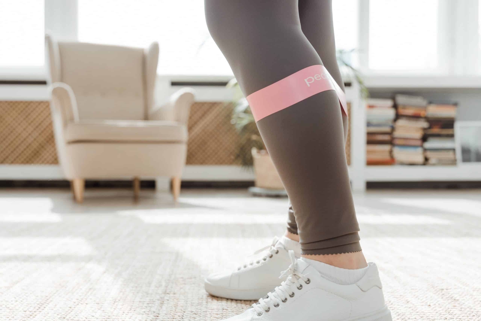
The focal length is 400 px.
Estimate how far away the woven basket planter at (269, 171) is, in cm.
250.8
